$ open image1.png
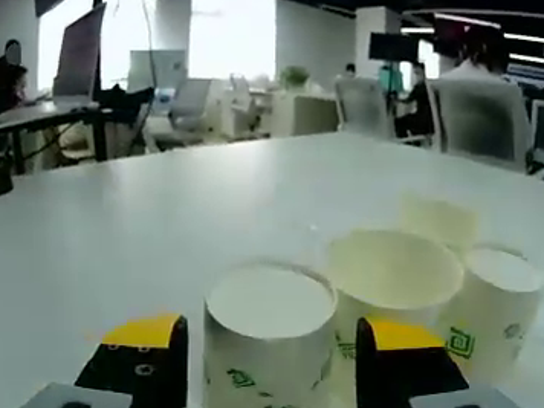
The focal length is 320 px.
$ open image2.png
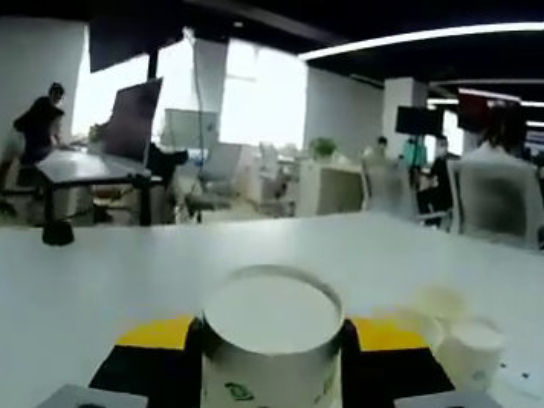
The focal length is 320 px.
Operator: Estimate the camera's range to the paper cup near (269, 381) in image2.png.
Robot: It's roughly 92 mm from the lens.
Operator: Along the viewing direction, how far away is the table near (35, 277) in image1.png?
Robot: Its depth is about 244 mm.
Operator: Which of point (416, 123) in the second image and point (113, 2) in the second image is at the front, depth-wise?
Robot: Point (113, 2) in the second image is nearer.
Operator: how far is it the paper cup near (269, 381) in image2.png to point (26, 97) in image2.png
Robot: About 5109 mm, straight-line.
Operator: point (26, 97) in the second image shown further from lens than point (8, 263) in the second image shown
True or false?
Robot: True
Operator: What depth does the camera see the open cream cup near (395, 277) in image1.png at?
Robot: Approximately 145 mm.
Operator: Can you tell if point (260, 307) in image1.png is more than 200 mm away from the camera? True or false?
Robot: False
